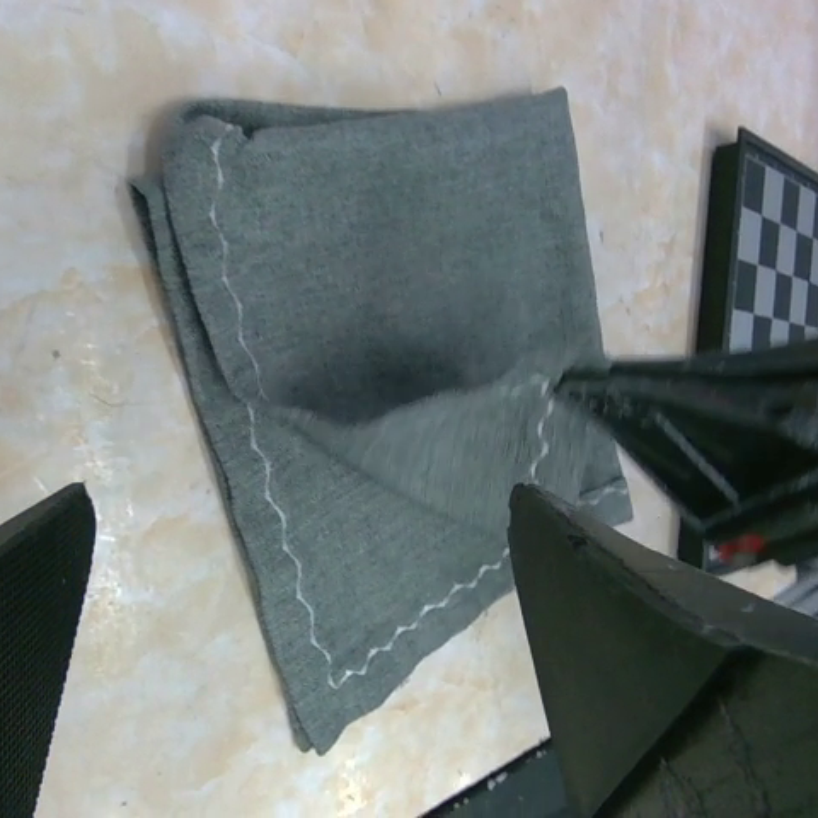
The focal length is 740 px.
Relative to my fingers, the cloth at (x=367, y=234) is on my right.
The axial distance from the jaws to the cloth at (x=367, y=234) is 17.2 cm.
